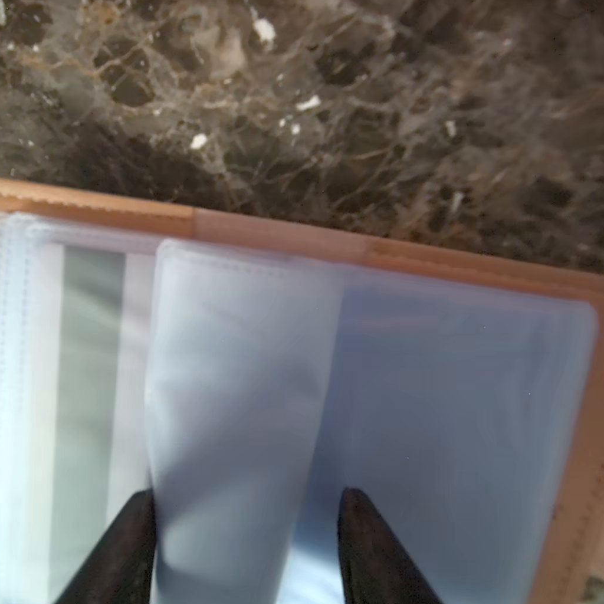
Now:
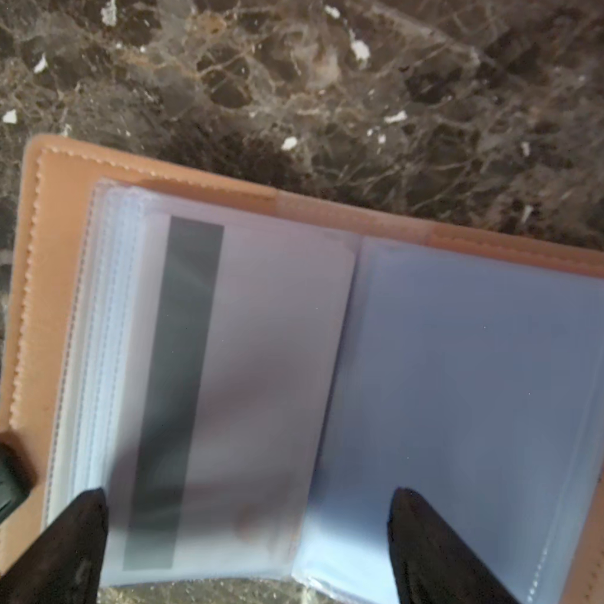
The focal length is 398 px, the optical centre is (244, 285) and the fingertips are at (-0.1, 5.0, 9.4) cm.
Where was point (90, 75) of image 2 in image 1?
out of view
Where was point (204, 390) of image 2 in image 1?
[118, 427]
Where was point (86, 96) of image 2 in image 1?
out of view
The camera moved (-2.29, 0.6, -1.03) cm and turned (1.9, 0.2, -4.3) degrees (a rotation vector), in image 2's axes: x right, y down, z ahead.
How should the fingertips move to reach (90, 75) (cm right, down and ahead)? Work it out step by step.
In image 1: out of view, so can't triangulate
Depth by eye: about 13.0 cm
Right of the camera: about -5.0 cm
Down from the camera: about -6.4 cm
From the fingertips = (right, down, depth) - fingertips = (-5.0, -6.4, 13.0) - (-0.1, 5.0, 9.4) = (-4.9, -11.4, 3.6) cm
Is that point where the fingertips would close? no
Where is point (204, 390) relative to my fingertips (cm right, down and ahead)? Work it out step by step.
In image 1: (118, 427)
Lens distortion: small
With the camera's turn undone = (118, 427) rotated by (-1.9, -0.2, 4.3) degrees = (104, 432)
Parallax in x = 104 - 204 = -100 px
Pixels from centre = 104 - 244 = -140 px
Depth = (focal length * move right - pixels from centre * move ahead) / parallax = (398 * (-2.29) - (-140) * (-1.03)) / (-100) = (-911.42 - 144.2) / (-100) = -1055.62 / (-100) = 10.6 cm
Right of the camera: about -1.1 cm
Down from the camera: about 2.6 cm
From the fingertips = (right, down, depth) - fingertips = (-1.1, 2.6, 10.6) - (-0.1, 5.0, 9.4) = (-1.0, -2.4, 1.2) cm
Is that point where the fingertips would close? no
